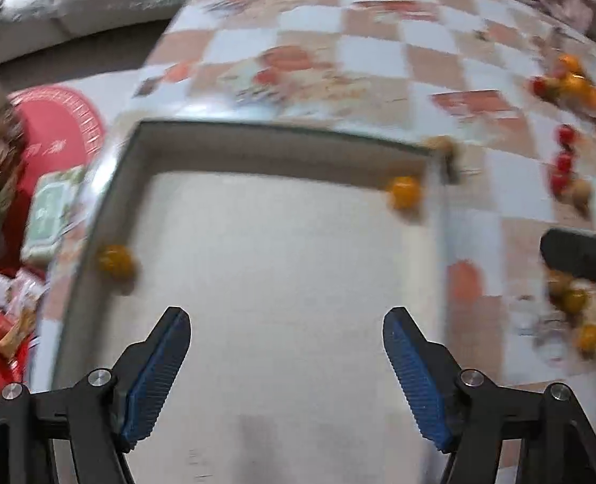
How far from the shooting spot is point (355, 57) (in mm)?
276

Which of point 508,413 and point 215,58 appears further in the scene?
point 215,58

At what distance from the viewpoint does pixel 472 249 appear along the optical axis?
21.0 cm

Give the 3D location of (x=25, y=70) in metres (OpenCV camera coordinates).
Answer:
(-1.379, -0.851, 1.057)

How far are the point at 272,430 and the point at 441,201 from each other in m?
0.166

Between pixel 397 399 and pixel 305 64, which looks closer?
pixel 397 399

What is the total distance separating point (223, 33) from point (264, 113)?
13.5 cm

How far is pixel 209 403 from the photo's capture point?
16.9cm

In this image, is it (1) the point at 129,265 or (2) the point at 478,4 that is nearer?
(1) the point at 129,265

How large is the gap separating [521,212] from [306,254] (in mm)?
179

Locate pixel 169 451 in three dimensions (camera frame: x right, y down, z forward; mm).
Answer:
(-75, 126, 156)

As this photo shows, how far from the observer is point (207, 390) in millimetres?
171

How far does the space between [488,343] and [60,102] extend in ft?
2.649

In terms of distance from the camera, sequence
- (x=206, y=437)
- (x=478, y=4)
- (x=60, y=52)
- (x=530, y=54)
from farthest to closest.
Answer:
(x=60, y=52), (x=478, y=4), (x=530, y=54), (x=206, y=437)

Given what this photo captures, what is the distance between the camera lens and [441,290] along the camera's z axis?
16.7cm

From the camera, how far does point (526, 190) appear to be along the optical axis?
227mm

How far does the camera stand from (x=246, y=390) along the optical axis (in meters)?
0.173

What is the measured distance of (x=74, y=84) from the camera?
3.299ft

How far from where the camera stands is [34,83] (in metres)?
1.026

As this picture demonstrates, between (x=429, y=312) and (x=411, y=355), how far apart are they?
0.096 m

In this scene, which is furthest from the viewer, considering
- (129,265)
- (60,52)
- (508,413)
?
(60,52)

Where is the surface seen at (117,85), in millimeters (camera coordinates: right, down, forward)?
(-673, -581, 991)

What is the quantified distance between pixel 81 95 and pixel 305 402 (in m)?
0.698
